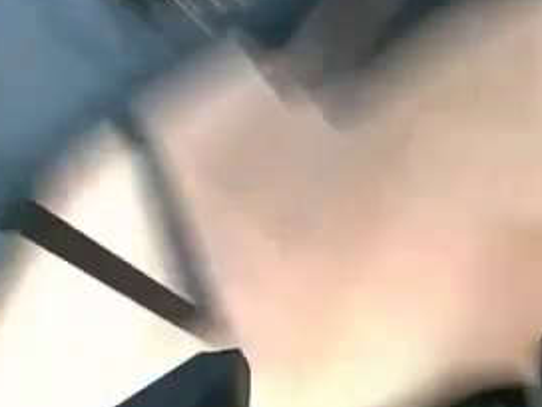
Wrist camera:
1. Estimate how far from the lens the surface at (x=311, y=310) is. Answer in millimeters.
The surface at (x=311, y=310) sits about 336 mm away.
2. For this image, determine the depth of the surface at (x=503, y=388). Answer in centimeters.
Close to 24.7 cm.
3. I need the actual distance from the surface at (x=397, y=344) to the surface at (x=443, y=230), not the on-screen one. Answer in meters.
Close to 0.063 m.
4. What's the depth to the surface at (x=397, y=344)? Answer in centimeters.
The camera is 30.4 cm from the surface at (x=397, y=344).
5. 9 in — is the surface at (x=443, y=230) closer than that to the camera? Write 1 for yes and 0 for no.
0
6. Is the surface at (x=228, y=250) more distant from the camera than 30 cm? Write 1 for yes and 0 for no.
1
